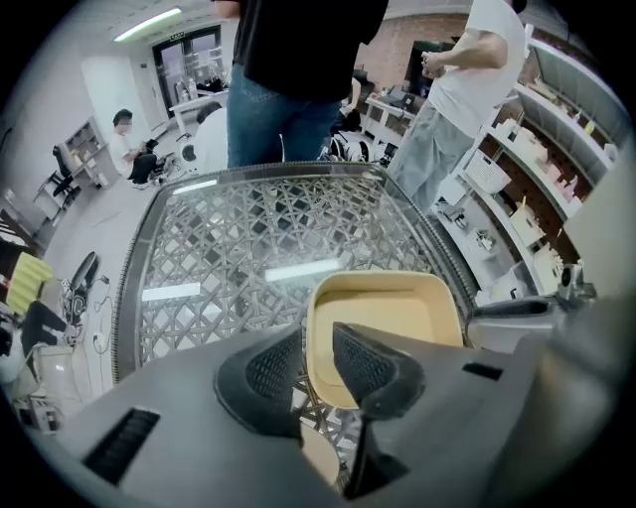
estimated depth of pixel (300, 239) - 239 mm
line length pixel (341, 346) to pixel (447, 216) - 1591 mm
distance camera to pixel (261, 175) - 315 mm
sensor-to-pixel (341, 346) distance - 94 mm
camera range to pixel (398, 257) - 245 mm
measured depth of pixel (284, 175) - 325 mm
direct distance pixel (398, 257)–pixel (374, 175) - 248 mm
